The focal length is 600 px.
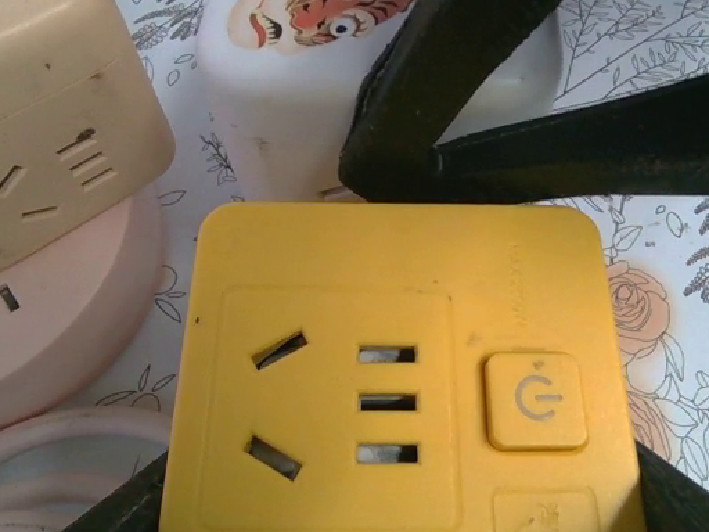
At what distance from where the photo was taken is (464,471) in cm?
7.3

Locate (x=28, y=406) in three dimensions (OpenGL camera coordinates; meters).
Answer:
(-0.080, -0.035, -0.153)

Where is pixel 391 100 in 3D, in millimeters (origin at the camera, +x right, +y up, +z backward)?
(5, 22, -79)

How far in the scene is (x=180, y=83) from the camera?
0.674 feet

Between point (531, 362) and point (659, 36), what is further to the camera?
point (659, 36)

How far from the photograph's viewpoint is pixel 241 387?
77 mm

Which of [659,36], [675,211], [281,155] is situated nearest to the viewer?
[281,155]

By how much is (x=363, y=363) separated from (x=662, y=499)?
3.9cm

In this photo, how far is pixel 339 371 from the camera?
78 millimetres

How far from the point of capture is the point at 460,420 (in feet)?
0.248

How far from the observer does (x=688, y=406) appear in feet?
0.527

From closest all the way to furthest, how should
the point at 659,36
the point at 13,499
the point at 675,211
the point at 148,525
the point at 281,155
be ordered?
the point at 148,525
the point at 281,155
the point at 13,499
the point at 675,211
the point at 659,36

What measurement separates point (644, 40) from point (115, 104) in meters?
0.186

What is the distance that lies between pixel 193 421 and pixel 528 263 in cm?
4.9

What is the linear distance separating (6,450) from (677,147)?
0.161 meters

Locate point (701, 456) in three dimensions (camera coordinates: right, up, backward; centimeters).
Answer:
(9.3, -5.1, -15.5)

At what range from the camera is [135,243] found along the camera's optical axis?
15.8 centimetres

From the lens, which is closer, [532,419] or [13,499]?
[532,419]

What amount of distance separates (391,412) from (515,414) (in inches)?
0.62

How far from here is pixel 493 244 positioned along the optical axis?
0.279 feet

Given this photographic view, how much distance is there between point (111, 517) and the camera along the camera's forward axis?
0.221ft

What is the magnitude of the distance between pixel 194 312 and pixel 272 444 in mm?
20

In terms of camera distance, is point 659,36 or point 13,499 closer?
point 13,499
